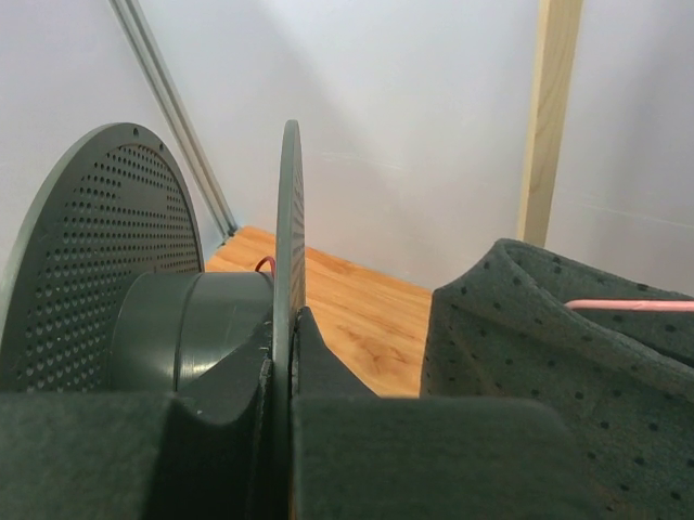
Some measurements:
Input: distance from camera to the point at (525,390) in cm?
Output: approx. 28.7 centimetres
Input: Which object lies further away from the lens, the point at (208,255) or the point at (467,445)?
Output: the point at (208,255)
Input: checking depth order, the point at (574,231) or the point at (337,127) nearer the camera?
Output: the point at (574,231)
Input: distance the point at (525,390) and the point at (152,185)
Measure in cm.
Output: approx. 23.9 centimetres
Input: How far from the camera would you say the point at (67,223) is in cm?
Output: approx. 12.2 centimetres
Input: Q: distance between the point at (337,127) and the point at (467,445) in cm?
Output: approx. 64.5 centimetres
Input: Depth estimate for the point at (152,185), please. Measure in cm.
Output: approx. 17.9 centimetres
